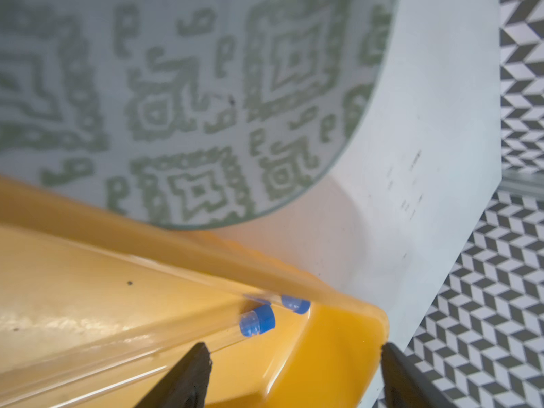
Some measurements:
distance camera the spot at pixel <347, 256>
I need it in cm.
21.3 centimetres

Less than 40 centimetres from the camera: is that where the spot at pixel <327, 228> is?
Yes

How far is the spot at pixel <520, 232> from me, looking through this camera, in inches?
16.3 inches

